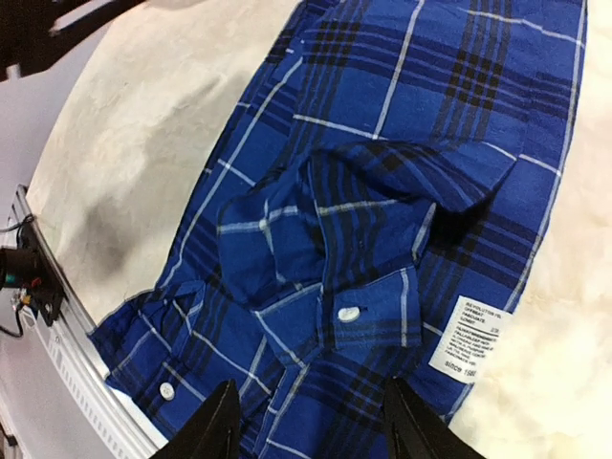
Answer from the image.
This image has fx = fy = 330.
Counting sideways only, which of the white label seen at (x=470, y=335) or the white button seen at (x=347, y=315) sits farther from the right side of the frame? The white button
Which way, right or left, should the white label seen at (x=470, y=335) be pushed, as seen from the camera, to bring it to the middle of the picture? Left
